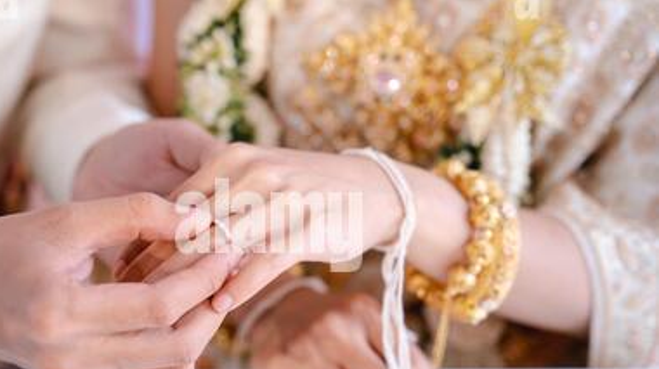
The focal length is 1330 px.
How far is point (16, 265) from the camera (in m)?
0.611
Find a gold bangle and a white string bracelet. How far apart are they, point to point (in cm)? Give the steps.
Gold bangle: at (481, 257), depth ≈ 74.0 cm
White string bracelet: at (396, 284), depth ≈ 73.6 cm
Gap across the image ≈ 5.0 cm
Depth gap = 74.0 - 73.6 = 0.4 cm
Straight-line distance = √(gap across the image² + depth gap²) = √(5.0² + 0.4²) = 5.0 cm
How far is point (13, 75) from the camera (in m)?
0.940
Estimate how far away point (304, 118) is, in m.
0.875
